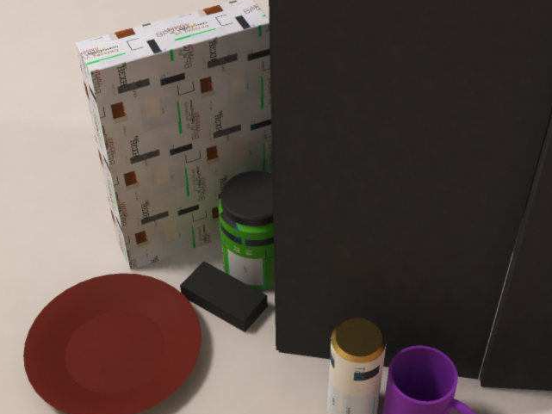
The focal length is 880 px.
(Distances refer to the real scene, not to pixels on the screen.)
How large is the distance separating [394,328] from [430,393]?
8.0cm

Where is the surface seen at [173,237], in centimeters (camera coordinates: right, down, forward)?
(-12.6, 3.7, 108.1)

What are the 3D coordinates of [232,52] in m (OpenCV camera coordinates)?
(-0.046, -0.163, 0.930)

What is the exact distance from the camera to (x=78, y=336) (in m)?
1.015

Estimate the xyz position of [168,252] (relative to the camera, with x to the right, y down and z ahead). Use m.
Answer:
(-0.134, 0.057, 1.096)

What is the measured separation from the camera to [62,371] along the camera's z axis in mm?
979

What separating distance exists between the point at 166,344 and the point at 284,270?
0.195 meters

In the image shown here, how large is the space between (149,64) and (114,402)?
36.1 cm

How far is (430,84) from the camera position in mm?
701

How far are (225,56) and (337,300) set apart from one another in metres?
0.282

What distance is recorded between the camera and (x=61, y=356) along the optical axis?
3.261 feet

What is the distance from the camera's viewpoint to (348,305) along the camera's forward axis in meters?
0.920

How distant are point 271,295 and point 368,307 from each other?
0.572 ft

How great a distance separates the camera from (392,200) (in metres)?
0.800

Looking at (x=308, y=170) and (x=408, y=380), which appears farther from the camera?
(x=408, y=380)

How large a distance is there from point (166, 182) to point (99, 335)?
0.634 ft

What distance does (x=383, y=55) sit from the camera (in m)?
0.689

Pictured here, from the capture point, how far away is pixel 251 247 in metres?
1.004

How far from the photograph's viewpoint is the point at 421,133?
0.739 metres
